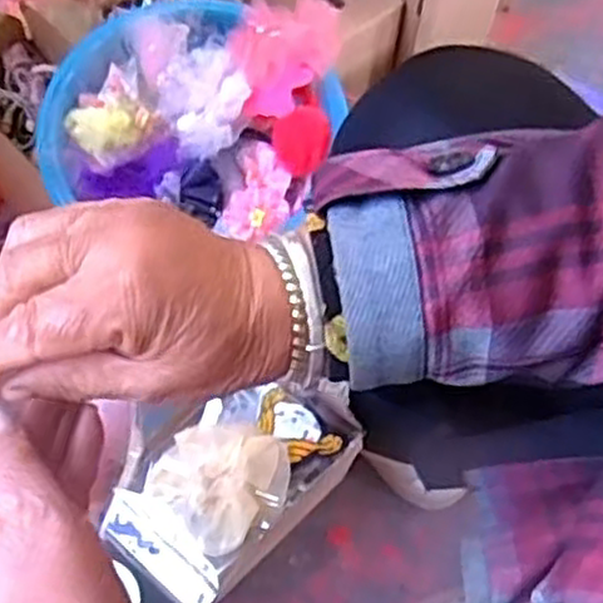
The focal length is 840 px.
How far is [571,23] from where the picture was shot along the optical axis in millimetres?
1074

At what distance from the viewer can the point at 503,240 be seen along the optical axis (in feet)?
1.074

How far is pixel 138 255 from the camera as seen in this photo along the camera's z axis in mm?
288

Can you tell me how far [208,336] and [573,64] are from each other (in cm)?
89.1

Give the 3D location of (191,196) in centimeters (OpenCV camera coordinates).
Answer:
(-8.6, -7.6, 66.0)

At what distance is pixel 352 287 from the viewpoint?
1.050ft

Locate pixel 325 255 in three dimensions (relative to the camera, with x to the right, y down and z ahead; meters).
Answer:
(0.008, -0.016, 0.326)

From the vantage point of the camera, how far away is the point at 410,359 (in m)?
0.327

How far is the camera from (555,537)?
347mm

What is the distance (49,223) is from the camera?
31.0cm

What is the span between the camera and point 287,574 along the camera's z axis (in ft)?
2.511

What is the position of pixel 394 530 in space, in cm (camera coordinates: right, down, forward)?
(8.7, 21.8, 78.2)

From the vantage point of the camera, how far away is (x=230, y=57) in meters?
0.662

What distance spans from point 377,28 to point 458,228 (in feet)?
2.041
